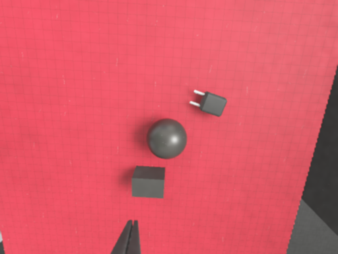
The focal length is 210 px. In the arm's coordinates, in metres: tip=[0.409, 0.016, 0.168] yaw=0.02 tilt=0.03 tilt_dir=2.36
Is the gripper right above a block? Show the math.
Block: pixel (148, 182)
Going straight down, the gripper lands at: (160, 113)
Offset right in the image: about -0.016 m
Offset up in the image: about -0.108 m
Image right, in the arm's axes = (cos(yaw), sin(yaw)) = (cos(0.02), sin(0.02)) = (1.000, 0.020)
Image up, in the arm's axes = (-sin(yaw), cos(yaw)) = (-0.020, 1.000)
Move = offset right * image right + offset up * image up = -0.016 * (1.000, 0.020) + (-0.108) * (-0.020, 1.000) = (-0.014, -0.108) m
Target = tip + move = (0.409, 0.016) + (-0.014, -0.108) = (0.395, -0.092) m
Length of the move = sqrt((-0.014)^2 + (-0.108)^2) = 0.109 m
Lined up (within 0.02 m)? 0.109 >= 0.02, so no
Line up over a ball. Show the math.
Ball: pixel (166, 138)
Going straight down, the gripper lands at: (160, 113)
Offset right in the image: about 0.014 m
Offset up in the image: about -0.022 m
Image right, in the arm's axes = (cos(yaw), sin(yaw)) = (cos(0.02), sin(0.02)) = (1.000, 0.020)
Image up, in the arm's axes = (-sin(yaw), cos(yaw)) = (-0.020, 1.000)
Move = offset right * image right + offset up * image up = 0.014 * (1.000, 0.020) + (-0.022) * (-0.020, 1.000) = (0.014, -0.022) m
Target = tip + move = (0.409, 0.016) + (0.014, -0.022) = (0.423, -0.006) m
Length of the move = sqrt(0.014^2 + (-0.022)^2) = 0.026 m
Already lined up (within 0.02 m)? 0.026 >= 0.02, so no
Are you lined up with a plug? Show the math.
Plug: pixel (211, 103)
Going straight down, the gripper lands at: (160, 113)
Offset right in the image: about 0.083 m
Offset up in the image: about 0.024 m
Image right, in the arm's axes = (cos(yaw), sin(yaw)) = (cos(0.02), sin(0.02)) = (1.000, 0.020)
Image up, in the arm's axes = (-sin(yaw), cos(yaw)) = (-0.020, 1.000)
Move = offset right * image right + offset up * image up = 0.083 * (1.000, 0.020) + 0.024 * (-0.020, 1.000) = (0.083, 0.026) m
Target = tip + move = (0.409, 0.016) + (0.083, 0.026) = (0.492, 0.042) m
Length of the move = sqrt(0.083^2 + 0.026^2) = 0.087 m
Lined up (within 0.02 m)? 0.087 >= 0.02, so no
